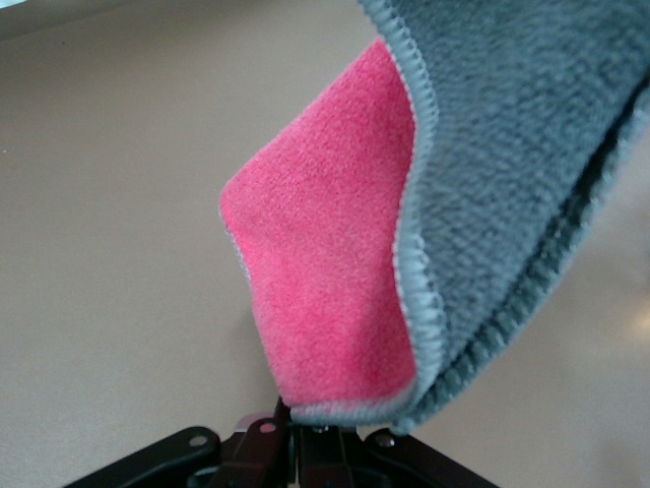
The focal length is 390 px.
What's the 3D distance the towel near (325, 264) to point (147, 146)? Approximately 322 millimetres.
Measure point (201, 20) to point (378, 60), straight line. 498 millimetres or so.
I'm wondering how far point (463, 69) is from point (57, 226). About 343 millimetres apart.
